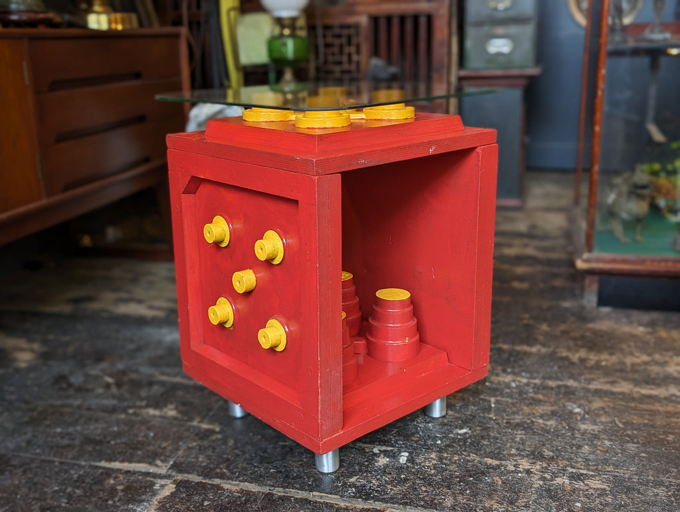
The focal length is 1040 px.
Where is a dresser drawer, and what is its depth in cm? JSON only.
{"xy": [101, 60], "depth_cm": 227.8}
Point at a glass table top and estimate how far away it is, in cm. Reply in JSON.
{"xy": [319, 95], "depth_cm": 196.6}
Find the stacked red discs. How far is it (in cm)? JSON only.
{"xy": [393, 327], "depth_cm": 185.7}
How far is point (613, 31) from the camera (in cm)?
232.5
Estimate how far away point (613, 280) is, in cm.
240.0
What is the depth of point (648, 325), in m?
2.283
